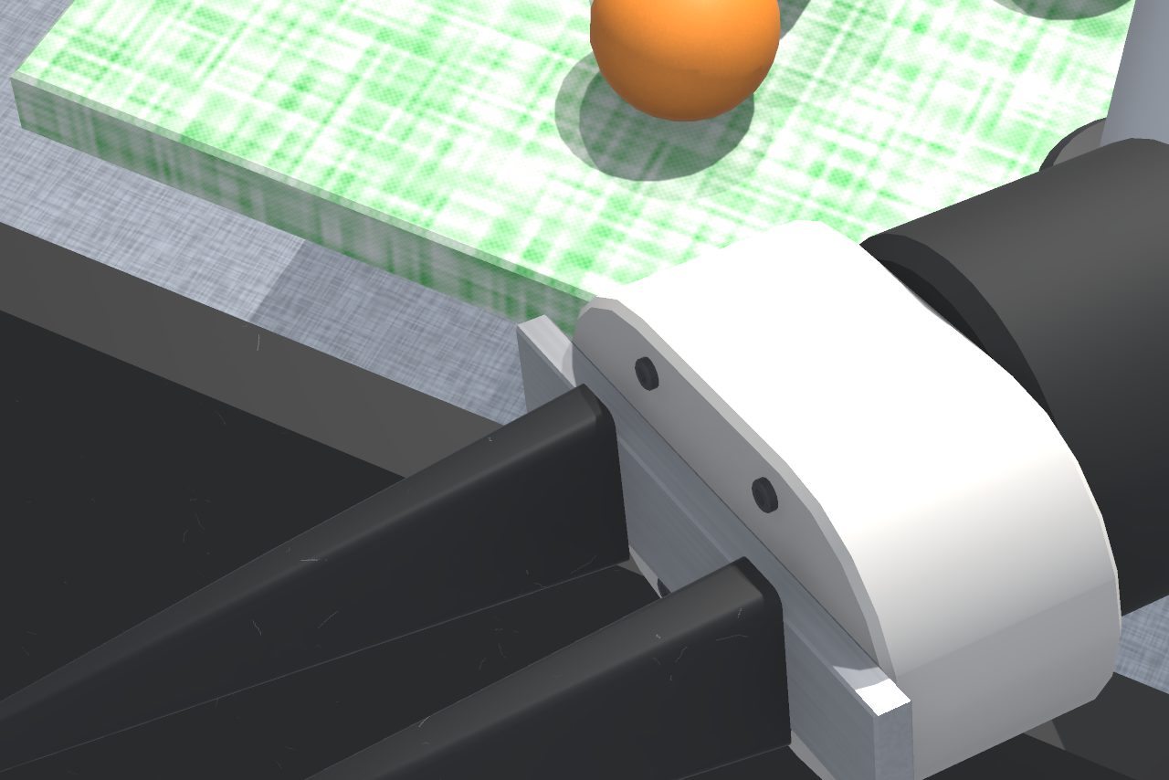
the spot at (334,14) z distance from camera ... 0.939 metres
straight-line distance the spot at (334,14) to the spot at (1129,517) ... 0.591 metres
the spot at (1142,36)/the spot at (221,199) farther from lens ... The spot at (221,199)
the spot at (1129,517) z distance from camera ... 0.391 metres
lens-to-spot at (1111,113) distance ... 0.815 metres
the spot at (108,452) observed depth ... 0.592 metres
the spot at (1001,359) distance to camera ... 0.387 metres
